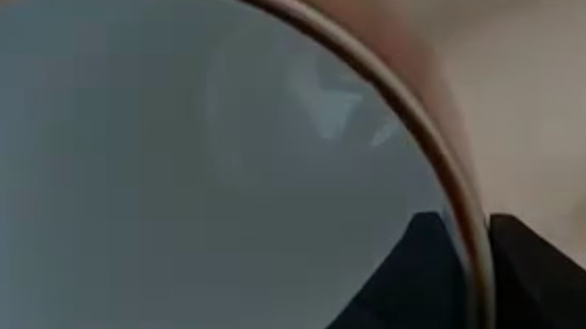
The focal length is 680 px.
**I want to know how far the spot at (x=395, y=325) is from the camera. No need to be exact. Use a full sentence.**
Seen from the camera, the spot at (x=395, y=325) lies at a depth of 7 cm.

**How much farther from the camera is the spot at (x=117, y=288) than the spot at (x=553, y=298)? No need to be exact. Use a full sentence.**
Taking the spot at (x=553, y=298) as the reference, the spot at (x=117, y=288) is farther away by 9 cm.

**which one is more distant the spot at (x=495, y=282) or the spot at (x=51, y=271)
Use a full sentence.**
Of the pair the spot at (x=495, y=282) and the spot at (x=51, y=271), the one farther out is the spot at (x=51, y=271).

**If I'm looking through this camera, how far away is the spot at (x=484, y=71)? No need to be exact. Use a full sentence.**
From the viewpoint of this photo, the spot at (x=484, y=71) is 34 cm away.

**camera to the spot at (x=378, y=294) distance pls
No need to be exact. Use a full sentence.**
The distance from the camera to the spot at (x=378, y=294) is 8 cm.

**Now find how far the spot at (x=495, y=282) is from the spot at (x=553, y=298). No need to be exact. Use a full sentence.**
From the spot at (x=553, y=298) to the spot at (x=495, y=282) it is 2 cm.

